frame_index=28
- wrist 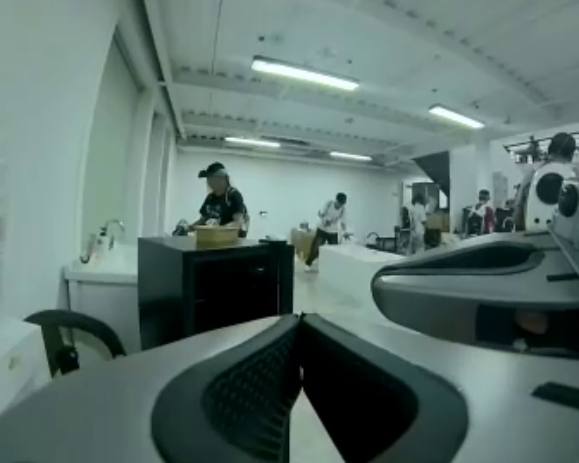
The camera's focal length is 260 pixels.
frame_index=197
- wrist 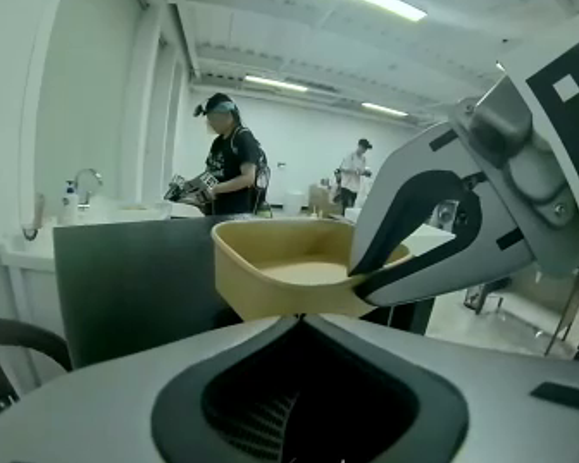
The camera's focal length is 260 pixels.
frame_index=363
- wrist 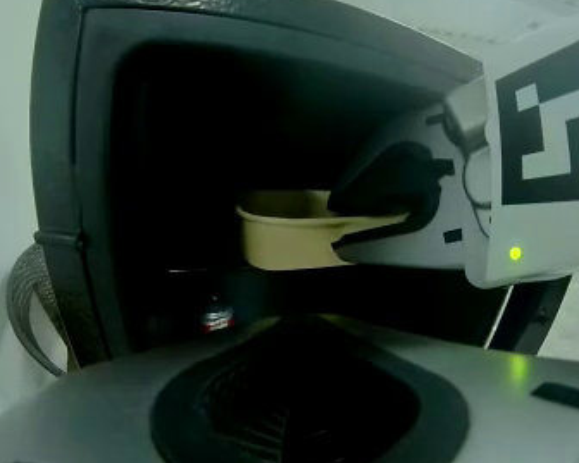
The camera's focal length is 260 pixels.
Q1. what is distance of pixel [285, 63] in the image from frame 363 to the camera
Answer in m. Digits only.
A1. 0.10

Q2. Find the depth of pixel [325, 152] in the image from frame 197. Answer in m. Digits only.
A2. 4.55

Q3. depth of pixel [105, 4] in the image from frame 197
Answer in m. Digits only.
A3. 1.13

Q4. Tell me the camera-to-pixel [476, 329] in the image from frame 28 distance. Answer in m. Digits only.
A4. 0.09

